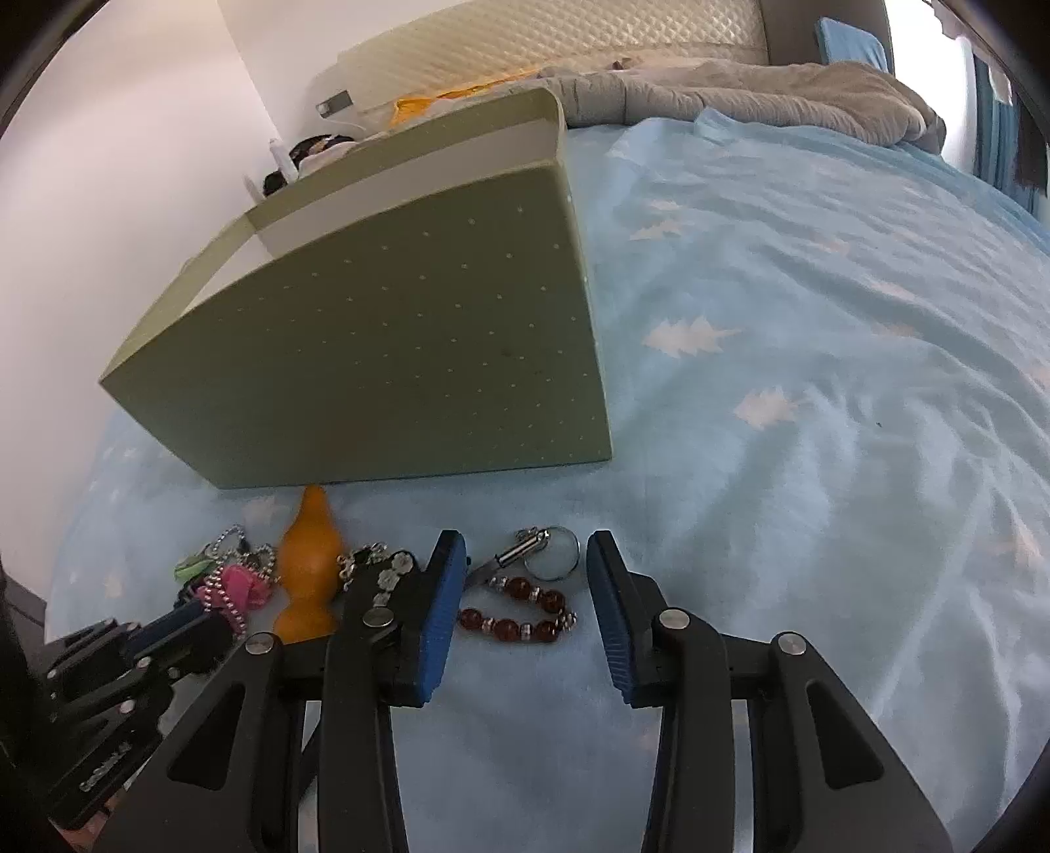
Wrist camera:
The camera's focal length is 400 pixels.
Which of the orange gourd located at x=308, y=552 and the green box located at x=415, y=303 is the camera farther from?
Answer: the orange gourd
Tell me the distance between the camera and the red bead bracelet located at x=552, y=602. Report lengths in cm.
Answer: about 11.6 centimetres
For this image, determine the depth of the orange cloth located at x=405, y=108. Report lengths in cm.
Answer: about 109.7 centimetres
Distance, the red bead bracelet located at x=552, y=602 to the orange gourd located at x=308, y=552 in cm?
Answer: about 8.8 centimetres
